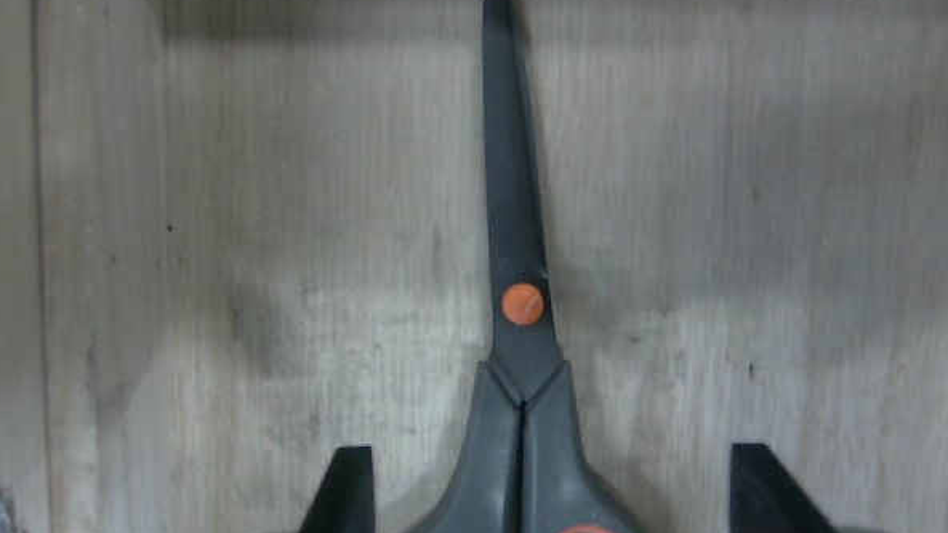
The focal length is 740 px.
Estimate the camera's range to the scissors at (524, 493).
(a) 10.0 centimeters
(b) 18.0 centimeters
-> b
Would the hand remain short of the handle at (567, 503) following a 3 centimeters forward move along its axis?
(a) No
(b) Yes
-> a
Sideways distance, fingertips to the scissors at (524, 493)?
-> Left: 0.4 centimeters
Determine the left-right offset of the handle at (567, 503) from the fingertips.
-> Right: 0.6 centimeters
